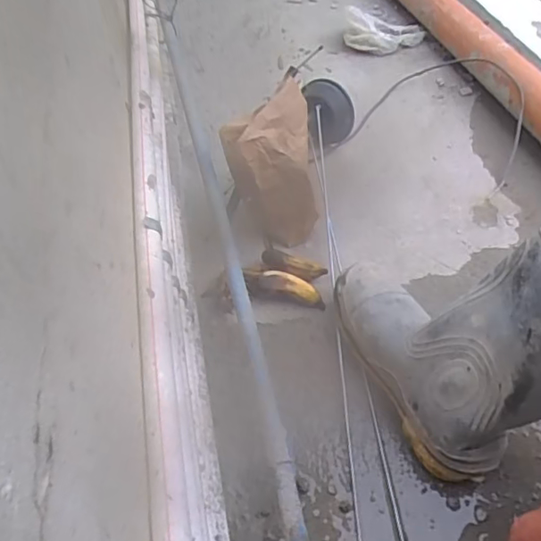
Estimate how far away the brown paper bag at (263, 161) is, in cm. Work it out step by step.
Edge pixels: (283, 81), (299, 244)
True size: about 24.0 cm
Size in the image = sqrt((299 - 283)^2 + (244 - 81)^2) = 164 px
Focal length: about 520 px
Distance from the camera = focal length * true size / size in the image = 520 * 24.0 / 164 = 76.1 cm
